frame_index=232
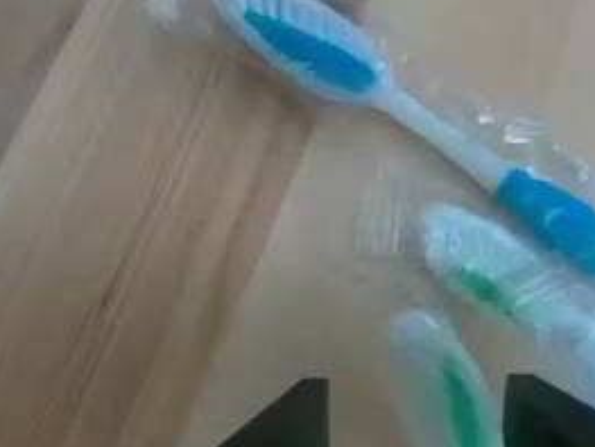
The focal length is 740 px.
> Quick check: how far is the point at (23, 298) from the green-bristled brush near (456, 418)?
3.2 inches
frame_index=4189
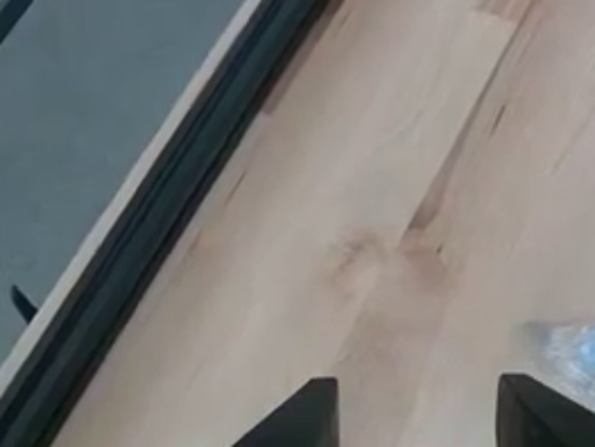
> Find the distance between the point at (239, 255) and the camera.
12.8 inches
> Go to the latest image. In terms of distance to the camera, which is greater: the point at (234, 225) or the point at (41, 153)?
the point at (41, 153)
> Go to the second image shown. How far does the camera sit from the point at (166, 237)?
13.2 inches
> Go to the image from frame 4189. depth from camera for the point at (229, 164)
13.7 inches
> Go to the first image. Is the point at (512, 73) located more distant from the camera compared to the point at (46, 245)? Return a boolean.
true
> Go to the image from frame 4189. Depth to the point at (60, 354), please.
12.3 inches
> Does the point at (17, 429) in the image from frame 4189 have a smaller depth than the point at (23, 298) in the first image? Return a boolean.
false
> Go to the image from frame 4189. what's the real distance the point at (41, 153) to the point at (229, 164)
56.5 inches
